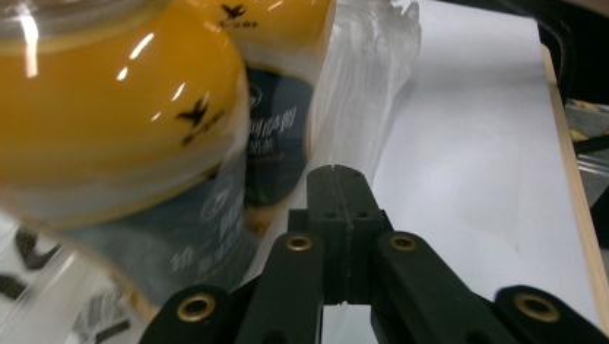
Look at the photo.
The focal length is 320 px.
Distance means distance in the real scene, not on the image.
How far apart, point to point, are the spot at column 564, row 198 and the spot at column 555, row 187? The real-world distance between the spot at column 564, row 198 and the spot at column 555, row 187 is approximately 1.0 centimeters.
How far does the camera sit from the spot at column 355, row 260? In this image, the depth of the spot at column 355, row 260 is roughly 8.1 centimeters.
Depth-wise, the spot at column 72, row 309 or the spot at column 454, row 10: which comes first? From the camera's viewpoint, the closer of the spot at column 72, row 309 and the spot at column 454, row 10 is the spot at column 72, row 309.
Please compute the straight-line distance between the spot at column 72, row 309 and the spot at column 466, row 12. The distance from the spot at column 72, row 309 to the spot at column 466, row 12 is 46.1 centimeters.
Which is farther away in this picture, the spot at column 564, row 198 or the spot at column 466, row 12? Of the spot at column 564, row 198 and the spot at column 466, row 12, the more remote from the camera is the spot at column 466, row 12.
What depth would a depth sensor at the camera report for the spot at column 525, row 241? The depth of the spot at column 525, row 241 is 18.9 centimeters.
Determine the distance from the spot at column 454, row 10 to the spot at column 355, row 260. The distance separating the spot at column 454, row 10 and the spot at column 355, row 260 is roughly 40.6 centimeters.
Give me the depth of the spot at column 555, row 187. The distance from the camera to the spot at column 555, row 187 is 21.5 centimeters.
